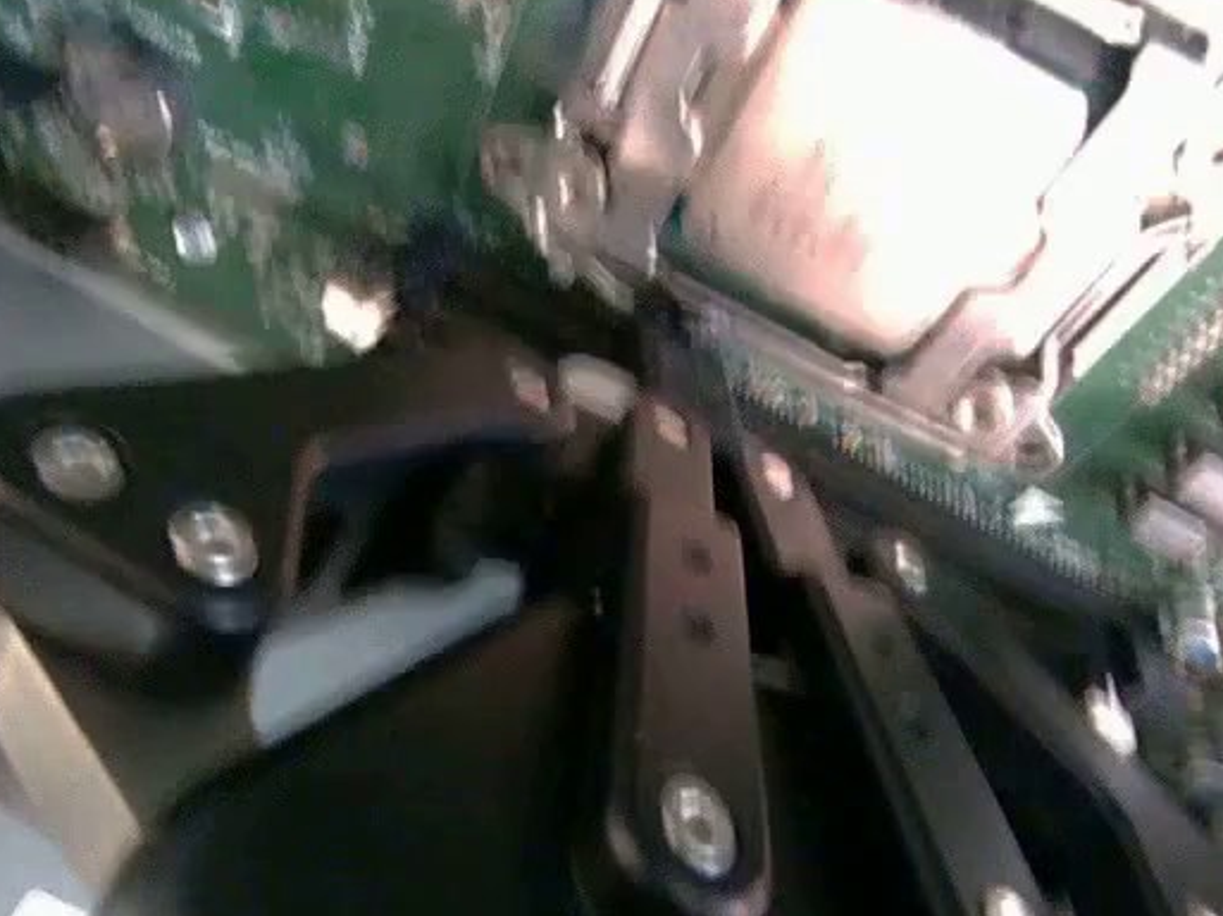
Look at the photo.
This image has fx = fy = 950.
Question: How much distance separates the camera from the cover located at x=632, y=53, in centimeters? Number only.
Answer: 12.7

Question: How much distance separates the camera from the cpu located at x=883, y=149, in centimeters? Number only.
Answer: 12.2

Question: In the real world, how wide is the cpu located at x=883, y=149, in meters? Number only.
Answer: 0.044

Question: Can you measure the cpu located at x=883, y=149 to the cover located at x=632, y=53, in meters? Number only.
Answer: 0.036

